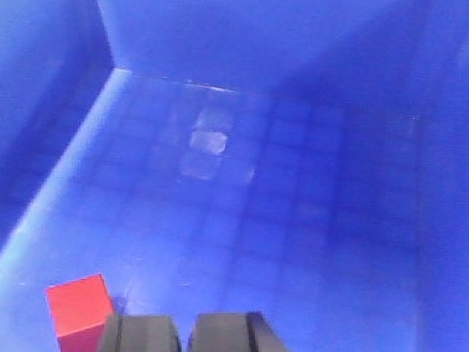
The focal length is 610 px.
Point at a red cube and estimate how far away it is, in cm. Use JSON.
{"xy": [81, 305], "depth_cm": 35.5}
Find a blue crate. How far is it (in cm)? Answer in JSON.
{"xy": [298, 119], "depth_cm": 55.2}
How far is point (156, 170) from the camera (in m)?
0.503
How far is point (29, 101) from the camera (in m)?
0.486
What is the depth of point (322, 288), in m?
0.421
